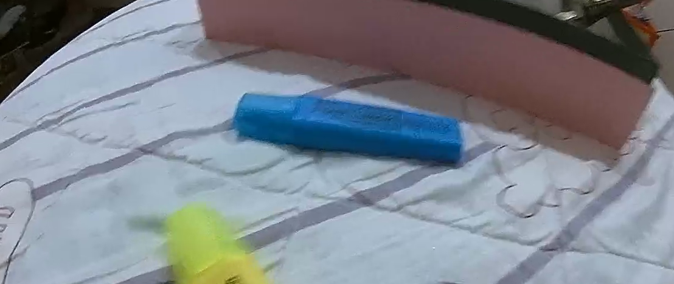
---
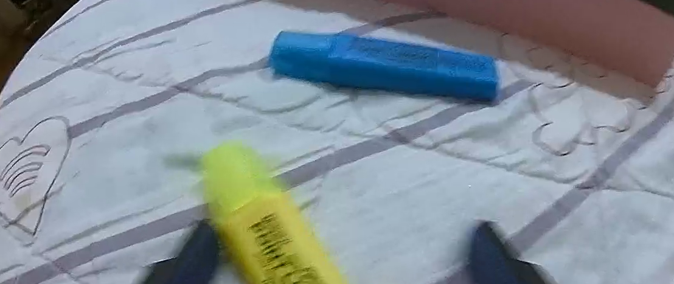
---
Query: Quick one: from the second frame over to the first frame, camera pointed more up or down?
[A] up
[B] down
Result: [A] up
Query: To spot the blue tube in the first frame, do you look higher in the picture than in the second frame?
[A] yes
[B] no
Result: [B] no
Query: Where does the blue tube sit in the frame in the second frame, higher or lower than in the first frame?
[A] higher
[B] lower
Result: [A] higher
